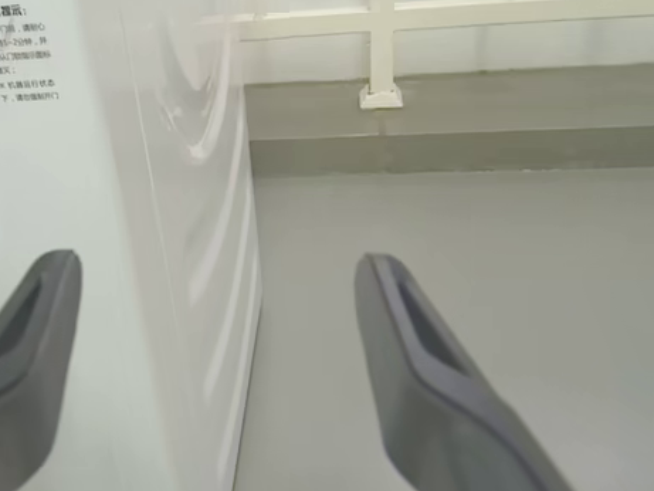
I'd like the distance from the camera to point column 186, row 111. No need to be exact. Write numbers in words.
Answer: four hundred seventy millimetres
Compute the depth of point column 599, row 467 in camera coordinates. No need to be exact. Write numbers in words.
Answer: six hundred ninety-six millimetres
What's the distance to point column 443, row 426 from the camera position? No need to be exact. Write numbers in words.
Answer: eighty millimetres
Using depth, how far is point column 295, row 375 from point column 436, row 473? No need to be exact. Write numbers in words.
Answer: seven hundred thirty-one millimetres
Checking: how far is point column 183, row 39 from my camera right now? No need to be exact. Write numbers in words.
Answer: four hundred sixty-one millimetres
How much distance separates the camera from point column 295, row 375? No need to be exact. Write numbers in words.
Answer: eight hundred millimetres
